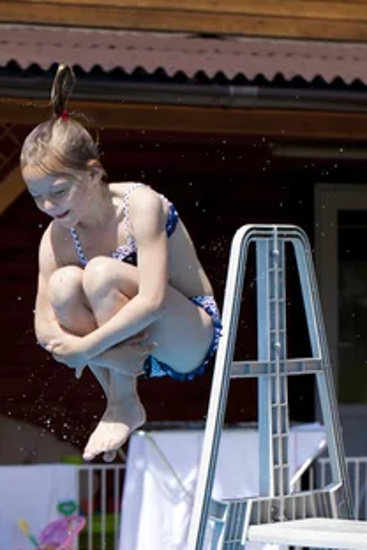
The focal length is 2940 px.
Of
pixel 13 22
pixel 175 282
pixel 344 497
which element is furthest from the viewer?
pixel 13 22

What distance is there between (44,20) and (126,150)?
2.48 metres

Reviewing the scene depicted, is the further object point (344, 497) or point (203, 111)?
point (203, 111)

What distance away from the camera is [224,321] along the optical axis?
1154 cm

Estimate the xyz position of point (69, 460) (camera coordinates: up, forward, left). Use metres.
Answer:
(-1.23, 19.37, 0.75)

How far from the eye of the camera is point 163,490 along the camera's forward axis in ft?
57.9

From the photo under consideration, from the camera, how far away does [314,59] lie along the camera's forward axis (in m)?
18.6

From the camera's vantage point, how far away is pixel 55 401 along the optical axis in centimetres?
2265

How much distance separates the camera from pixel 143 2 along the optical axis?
2157 centimetres

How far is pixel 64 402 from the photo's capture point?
22.7m

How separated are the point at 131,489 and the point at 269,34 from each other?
5.33 metres

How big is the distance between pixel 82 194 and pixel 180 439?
784cm

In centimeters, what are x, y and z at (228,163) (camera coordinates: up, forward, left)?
(90, 2376, -36)

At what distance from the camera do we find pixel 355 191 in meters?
24.1

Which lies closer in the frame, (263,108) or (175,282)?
(175,282)

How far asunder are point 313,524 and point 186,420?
11.6m

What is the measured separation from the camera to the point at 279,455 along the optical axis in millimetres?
12981

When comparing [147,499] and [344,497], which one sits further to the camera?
[147,499]

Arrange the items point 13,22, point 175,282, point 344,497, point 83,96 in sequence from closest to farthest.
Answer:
point 175,282 → point 344,497 → point 83,96 → point 13,22

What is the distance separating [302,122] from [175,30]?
10.6 feet

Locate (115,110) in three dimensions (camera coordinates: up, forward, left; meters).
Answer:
(1.00, 17.94, 0.41)

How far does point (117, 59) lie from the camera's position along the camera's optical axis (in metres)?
17.4

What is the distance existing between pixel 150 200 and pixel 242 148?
43.9 feet
